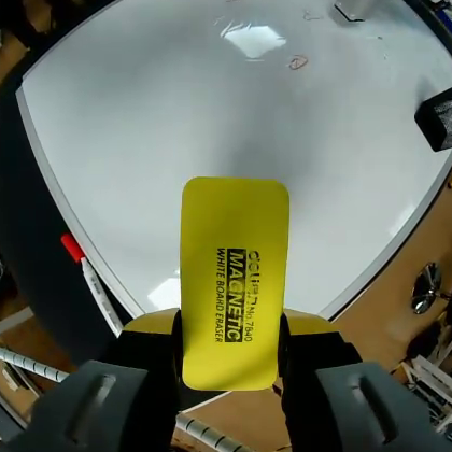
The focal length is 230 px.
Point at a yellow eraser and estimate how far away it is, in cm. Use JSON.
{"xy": [236, 219], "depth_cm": 9.1}
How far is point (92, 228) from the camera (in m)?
0.23
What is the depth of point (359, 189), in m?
0.24
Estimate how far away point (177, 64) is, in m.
0.23
